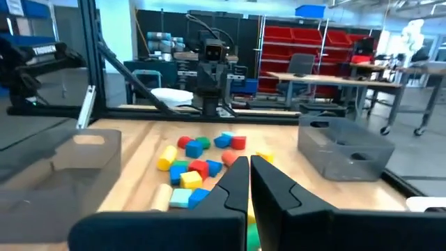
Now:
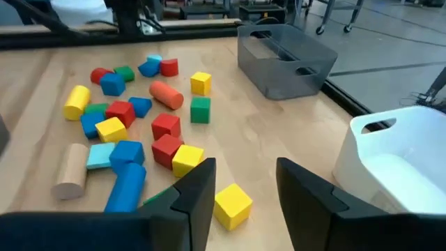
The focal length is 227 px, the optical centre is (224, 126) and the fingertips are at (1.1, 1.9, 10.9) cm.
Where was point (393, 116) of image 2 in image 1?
out of view
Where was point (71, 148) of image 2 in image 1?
[162, 186]
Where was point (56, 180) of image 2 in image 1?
[148, 208]
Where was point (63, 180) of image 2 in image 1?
[153, 207]
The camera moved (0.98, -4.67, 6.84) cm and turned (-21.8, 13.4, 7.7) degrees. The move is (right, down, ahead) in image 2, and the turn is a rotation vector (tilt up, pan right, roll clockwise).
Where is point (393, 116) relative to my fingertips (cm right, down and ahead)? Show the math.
Match in image 1: out of view, so can't triangulate
Estimated depth ≈ 28.0 cm
Right of the camera ≈ 21.1 cm
Down from the camera ≈ -1.2 cm
From the fingertips = (right, down, depth) − fingertips = (21.1, -1.2, 28.0) − (1.1, 1.9, 10.9) = (20.0, -3.1, 17.1) cm
Would closing now pinch that exact spot? no
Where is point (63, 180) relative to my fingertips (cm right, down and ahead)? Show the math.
Match in image 1: (153, 207)
Lens distortion: small
Without the rotation = (153, 207) rotated by (21.8, -13.4, -7.7) degrees = (103, 133)
Disparity in y = 133 − 180 = -47 px
Pixels from centre = 133 − 126 = 7 px
Depth = (focal length × move down − pixels from centre × move ahead) / disparity = (227 × (-4.67) − 7 × 6.84) / (-47) = (-1060.09 − 47.88) / (-47) = -1107.97 / (-47) = 23.6 cm
Right of the camera ≈ -17.1 cm
Down from the camera ≈ 5.7 cm
From the fingertips = (right, down, depth) − fingertips = (-17.1, 5.7, 23.6) − (1.1, 1.9, 10.9) = (-18.2, 3.8, 12.7) cm
Would closing now pinch that exact spot? no
